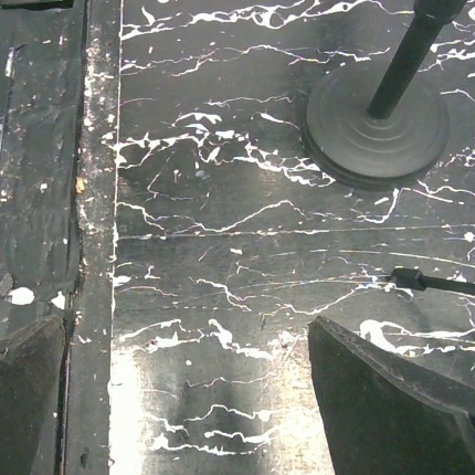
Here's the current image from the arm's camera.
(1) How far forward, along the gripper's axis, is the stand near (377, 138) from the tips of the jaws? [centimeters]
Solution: 19.8 centimeters.
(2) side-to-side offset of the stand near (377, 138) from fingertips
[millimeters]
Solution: Right: 141 millimeters.
